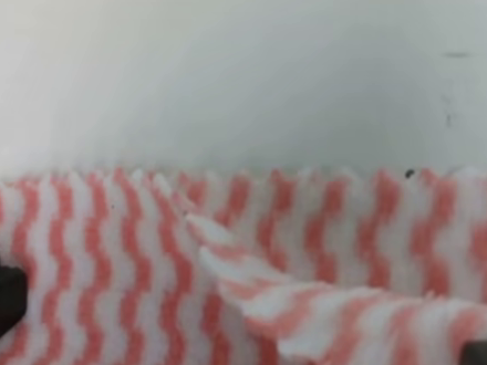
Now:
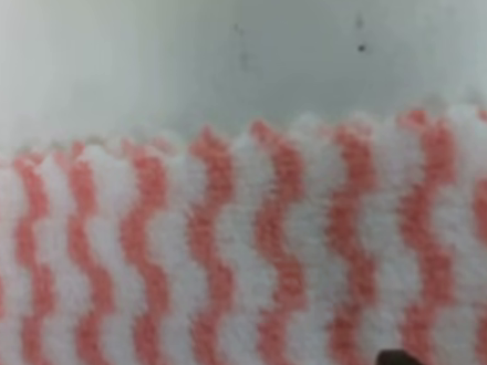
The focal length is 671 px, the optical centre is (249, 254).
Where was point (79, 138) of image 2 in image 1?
[274, 164]
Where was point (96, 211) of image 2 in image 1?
[282, 216]
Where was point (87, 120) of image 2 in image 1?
[283, 151]
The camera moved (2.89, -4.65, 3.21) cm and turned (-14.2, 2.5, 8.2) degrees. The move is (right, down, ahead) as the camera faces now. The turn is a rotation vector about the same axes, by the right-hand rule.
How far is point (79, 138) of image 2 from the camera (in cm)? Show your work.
Match in image 1: (274, 164)
Lens distortion: small
With the camera's turn undone = (274, 164) rotated by (14.2, -2.5, -8.2) degrees = (219, -15)
Parallax in y = -15 − 138 = -153 px
Pixels from centre = -15 − 254 = -269 px
Depth = (focal length × move down − pixels from centre × move ahead) / parallax = (671 × (-4.65) − (-269) × 3.21) / (-153) = (-3120.15 − (-863.49)) / (-153) = -2256.66 / (-153) = 14.7 cm
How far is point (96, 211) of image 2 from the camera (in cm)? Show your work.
Match in image 1: (282, 216)
Lens distortion: small
With the camera's turn undone = (282, 216) rotated by (14.2, -2.5, -8.2) degrees = (235, 41)
Parallax in y = 41 − 211 = -170 px
Pixels from centre = 41 − 254 = -213 px
Depth = (focal length × move down − pixels from centre × move ahead) / parallax = (671 × (-4.65) − (-213) × 3.21) / (-170) = (-3120.15 − (-683.73)) / (-170) = -2436.42 / (-170) = 14.3 cm
